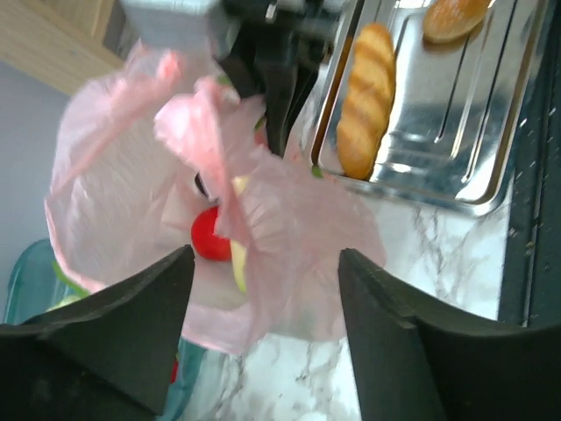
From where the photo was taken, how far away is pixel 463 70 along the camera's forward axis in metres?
0.446

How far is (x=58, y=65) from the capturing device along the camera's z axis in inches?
17.99

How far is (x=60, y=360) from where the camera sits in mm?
55

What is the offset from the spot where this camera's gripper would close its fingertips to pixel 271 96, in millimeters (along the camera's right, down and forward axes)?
(-1, -96, 75)

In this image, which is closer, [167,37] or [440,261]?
[167,37]

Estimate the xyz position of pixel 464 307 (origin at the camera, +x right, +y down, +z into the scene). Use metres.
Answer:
(0.214, 0.109, 0.402)

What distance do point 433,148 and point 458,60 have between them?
0.407 feet

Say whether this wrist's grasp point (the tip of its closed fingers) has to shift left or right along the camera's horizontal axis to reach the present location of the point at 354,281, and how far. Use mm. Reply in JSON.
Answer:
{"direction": "right", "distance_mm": 29}

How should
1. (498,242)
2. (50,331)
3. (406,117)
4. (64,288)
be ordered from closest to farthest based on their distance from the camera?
(50,331), (498,242), (406,117), (64,288)

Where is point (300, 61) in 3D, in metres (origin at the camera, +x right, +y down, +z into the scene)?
(0.011, -0.093, 0.209)

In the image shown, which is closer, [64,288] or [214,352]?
[214,352]

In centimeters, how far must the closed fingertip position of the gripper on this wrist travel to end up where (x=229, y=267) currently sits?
34.6

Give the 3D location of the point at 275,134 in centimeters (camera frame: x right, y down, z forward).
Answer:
(-0.5, -5.9, 25.5)

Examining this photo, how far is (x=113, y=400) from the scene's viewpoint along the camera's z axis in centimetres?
7.4

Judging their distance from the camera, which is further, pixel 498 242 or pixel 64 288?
pixel 64 288

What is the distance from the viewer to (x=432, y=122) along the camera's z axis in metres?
0.449

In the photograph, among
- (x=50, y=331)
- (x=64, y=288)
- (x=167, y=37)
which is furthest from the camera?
(x=64, y=288)

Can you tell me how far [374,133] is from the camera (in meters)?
0.447

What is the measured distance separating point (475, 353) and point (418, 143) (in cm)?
44.8

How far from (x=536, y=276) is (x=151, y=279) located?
0.433 metres

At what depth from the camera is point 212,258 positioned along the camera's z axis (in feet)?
1.559

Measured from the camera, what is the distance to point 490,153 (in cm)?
41.7

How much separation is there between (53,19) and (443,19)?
44.8 centimetres

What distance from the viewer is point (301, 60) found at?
0.671 ft

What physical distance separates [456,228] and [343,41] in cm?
31.5

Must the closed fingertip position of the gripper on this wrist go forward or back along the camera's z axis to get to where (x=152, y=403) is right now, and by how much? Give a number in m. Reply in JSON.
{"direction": "back", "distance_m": 0.057}

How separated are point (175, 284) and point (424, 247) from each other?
1.243ft
